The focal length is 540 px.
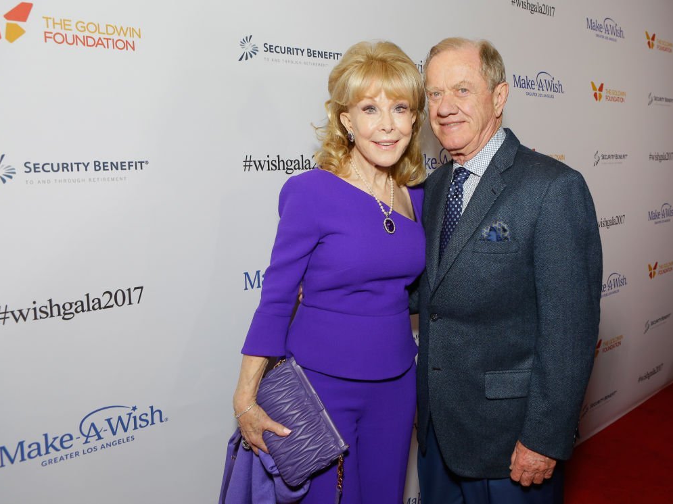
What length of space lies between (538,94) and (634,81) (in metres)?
1.32

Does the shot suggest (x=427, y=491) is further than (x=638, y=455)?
No

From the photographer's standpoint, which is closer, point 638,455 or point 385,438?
point 385,438

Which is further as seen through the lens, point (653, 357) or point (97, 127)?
point (653, 357)

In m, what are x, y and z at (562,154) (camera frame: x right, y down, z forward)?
(1.46, -0.63, 3.49)

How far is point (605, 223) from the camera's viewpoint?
385 centimetres

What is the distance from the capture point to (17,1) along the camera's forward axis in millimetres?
1629

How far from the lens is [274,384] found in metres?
1.74

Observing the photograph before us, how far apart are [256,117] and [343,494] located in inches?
56.0

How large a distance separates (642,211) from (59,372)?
417 cm

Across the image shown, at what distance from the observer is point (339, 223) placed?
5.63 ft

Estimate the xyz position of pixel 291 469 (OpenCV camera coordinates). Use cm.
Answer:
(-14, 66, 165)

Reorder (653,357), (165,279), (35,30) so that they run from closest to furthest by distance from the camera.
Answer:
(35,30) → (165,279) → (653,357)

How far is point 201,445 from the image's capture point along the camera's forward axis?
2153 millimetres

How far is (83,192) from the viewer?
1.78m

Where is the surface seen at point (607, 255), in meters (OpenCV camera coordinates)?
(1.95, 0.02, 3.91)

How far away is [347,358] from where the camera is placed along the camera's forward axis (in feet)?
5.72

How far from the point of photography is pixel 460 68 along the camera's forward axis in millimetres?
1779

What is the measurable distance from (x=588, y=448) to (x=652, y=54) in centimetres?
302

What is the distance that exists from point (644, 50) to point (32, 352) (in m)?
4.48

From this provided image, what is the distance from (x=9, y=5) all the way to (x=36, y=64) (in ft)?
0.56

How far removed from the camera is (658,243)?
446 centimetres

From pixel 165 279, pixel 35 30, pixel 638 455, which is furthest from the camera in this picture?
pixel 638 455
